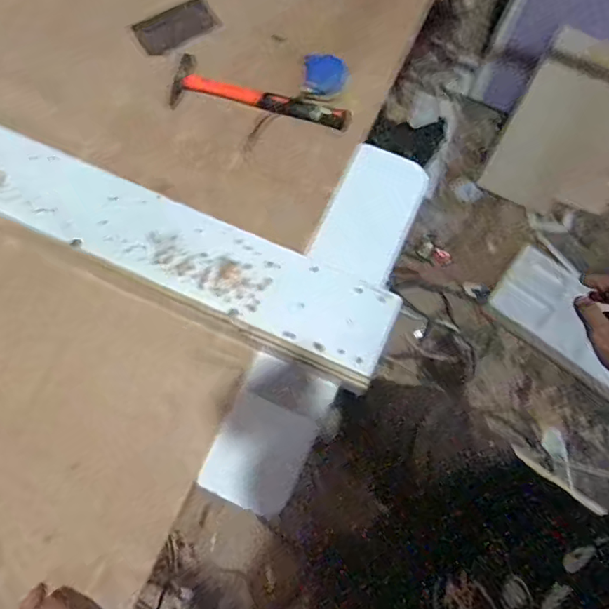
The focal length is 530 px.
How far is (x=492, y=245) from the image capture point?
1.576 metres

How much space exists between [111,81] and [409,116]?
1.075m

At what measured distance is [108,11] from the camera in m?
0.877

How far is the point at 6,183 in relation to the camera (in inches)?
29.33

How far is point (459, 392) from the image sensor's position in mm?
1477

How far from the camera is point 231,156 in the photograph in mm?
768

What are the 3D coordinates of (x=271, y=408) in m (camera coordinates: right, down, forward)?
(-0.043, 0.137, 0.696)

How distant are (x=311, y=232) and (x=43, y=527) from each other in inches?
20.02

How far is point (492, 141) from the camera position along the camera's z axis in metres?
1.659

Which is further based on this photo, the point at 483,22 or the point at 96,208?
the point at 483,22

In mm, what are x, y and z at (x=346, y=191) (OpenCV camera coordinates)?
(61, -162, 760)

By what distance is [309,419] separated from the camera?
2.289 ft

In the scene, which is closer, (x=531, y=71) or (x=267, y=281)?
(x=267, y=281)

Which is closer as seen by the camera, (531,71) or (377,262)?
(377,262)

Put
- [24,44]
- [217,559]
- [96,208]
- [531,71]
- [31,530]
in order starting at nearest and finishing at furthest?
[31,530] < [96,208] < [24,44] < [217,559] < [531,71]

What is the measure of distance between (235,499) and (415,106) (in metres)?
1.376

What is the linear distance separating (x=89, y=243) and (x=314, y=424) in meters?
0.390

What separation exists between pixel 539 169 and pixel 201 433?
143.2 cm

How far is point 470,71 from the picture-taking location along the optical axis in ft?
5.407

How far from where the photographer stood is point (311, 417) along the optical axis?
0.698 m

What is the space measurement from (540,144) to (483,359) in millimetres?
694

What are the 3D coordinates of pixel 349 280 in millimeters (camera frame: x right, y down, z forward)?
(61, -32, 718)

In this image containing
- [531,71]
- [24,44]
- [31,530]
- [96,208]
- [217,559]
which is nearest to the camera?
[31,530]
